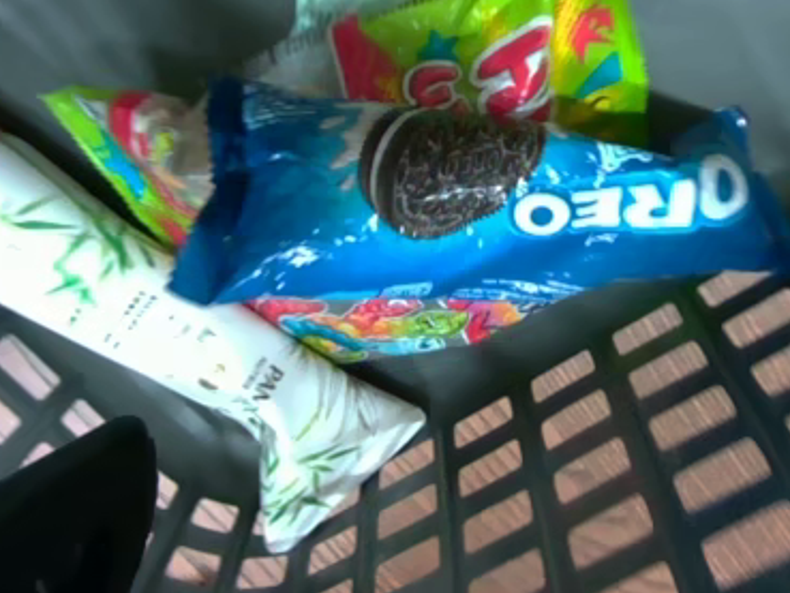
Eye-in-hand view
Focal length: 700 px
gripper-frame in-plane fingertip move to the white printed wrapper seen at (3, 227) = Left by 148 mm; down by 26 mm
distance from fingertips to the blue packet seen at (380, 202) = 86 mm
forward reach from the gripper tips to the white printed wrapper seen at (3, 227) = 118 mm
